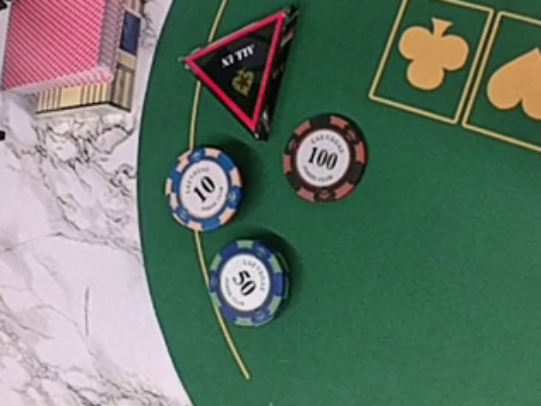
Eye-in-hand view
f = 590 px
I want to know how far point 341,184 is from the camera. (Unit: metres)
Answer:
It's roughly 0.263 metres from the lens.
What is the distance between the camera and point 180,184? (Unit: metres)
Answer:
Somewhere near 0.291 metres.
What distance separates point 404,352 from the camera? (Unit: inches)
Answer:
Looks like 9.7 inches.
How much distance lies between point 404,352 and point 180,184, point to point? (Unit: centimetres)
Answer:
Approximately 13.4 centimetres.
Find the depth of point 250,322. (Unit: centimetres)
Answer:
Maybe 27.0 centimetres.
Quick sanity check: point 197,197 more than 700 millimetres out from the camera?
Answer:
No.
